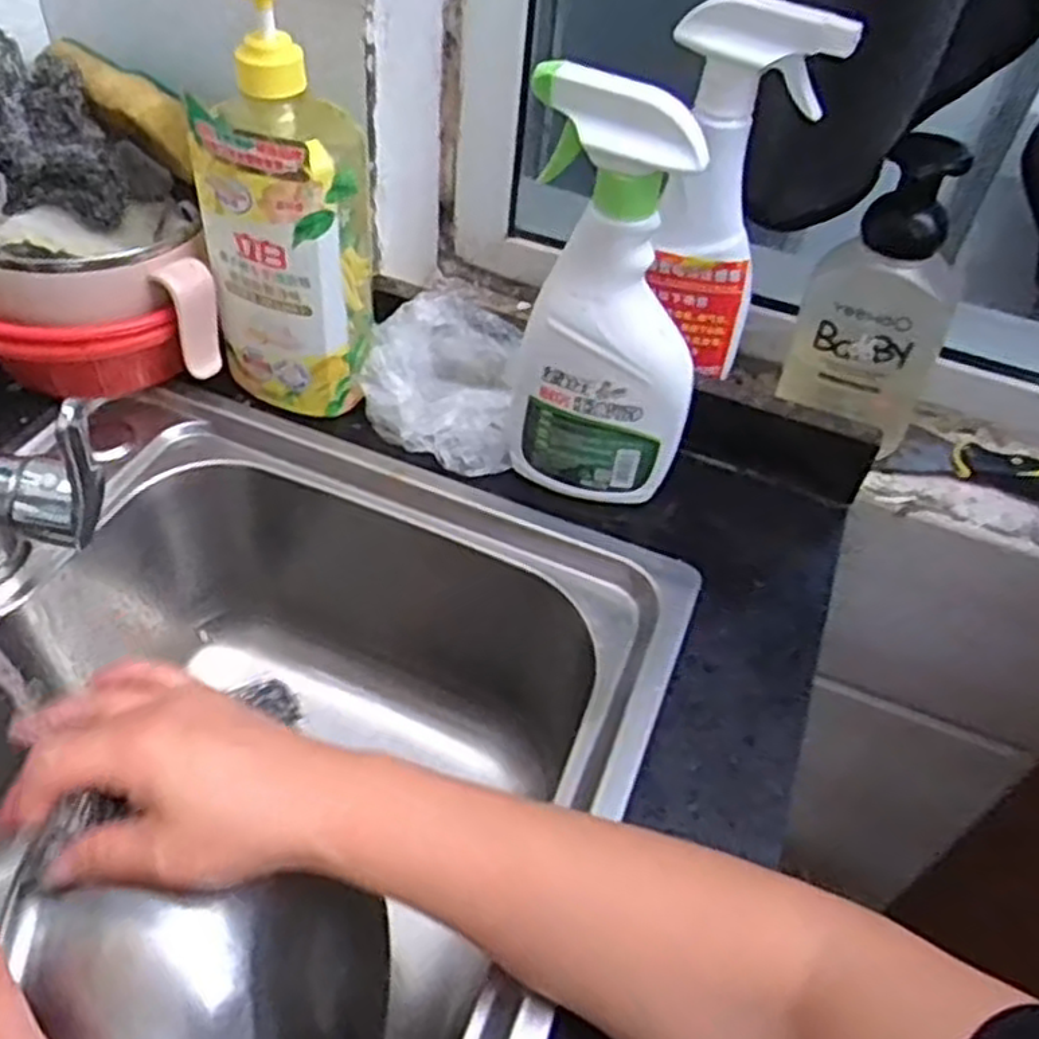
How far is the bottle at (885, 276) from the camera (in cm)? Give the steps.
Edges: (951, 138), (833, 416)
Actual span ≈ 19.0 cm
Apparent span = √((951 - 833)² + (416 - 138)²) = 302 px
Focal length ≈ 910 px
Distance = focal length · actual span / apparent span = 910 · 19.0 / 302 = 57.3 cm
